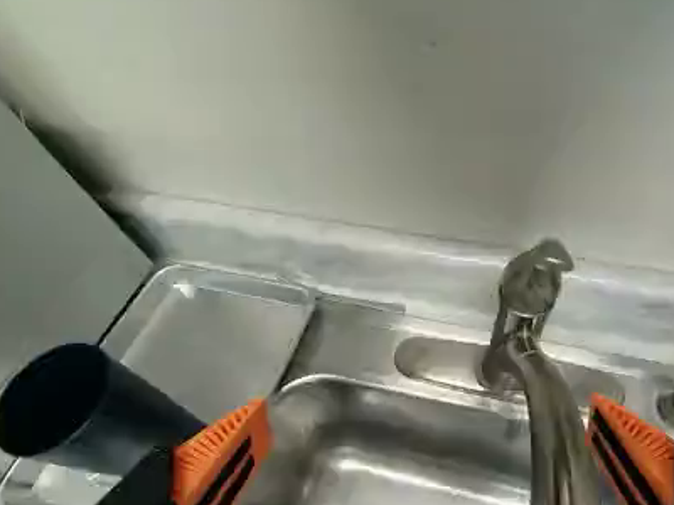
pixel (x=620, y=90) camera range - 11 inches.
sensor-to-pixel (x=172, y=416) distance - 16 inches.
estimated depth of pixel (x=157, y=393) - 15 inches.
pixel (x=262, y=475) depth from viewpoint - 19 inches.
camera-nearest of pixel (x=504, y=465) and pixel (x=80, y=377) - Pixel (x=80, y=377).
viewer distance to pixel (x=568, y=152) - 13 inches.
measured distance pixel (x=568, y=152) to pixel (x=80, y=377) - 18 inches.
